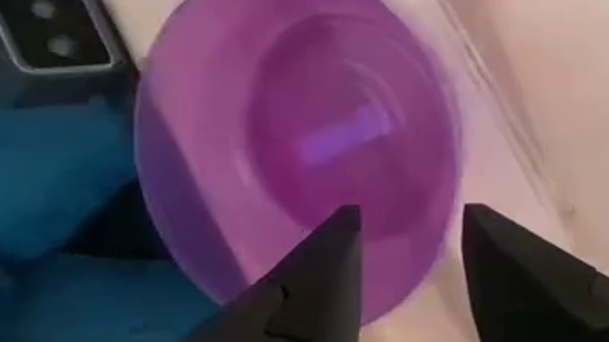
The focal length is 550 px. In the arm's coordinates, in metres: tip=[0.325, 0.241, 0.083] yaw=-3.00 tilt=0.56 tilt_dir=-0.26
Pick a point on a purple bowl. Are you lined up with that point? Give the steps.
Purple bowl: at (299, 121)
Spot straight below the gripper: (530, 156)
Gap right in the picture: about -0.087 m
Gap up in the picture: about 0.007 m
Picture right, in the arm's axes = (cos(yaw), sin(yaw)) = (cos(-3.00), sin(-3.00)) = (-0.990, -0.141)
Picture up, in the arm's axes = (-sin(yaw), cos(yaw)) = (0.141, -0.990)
Move = gap right * picture right + gap up * picture up = -0.087 * (-0.990, -0.141) + 0.007 * (0.141, -0.990) = (0.087, 0.005) m
New position = tip + move = (0.325, 0.241) + (0.087, 0.005) = (0.412, 0.246) m
Distance to move = sqrt(0.087^2 + 0.005^2) = 0.087 m
Lined up (within 0.02 m)? 0.087 >= 0.02, so no
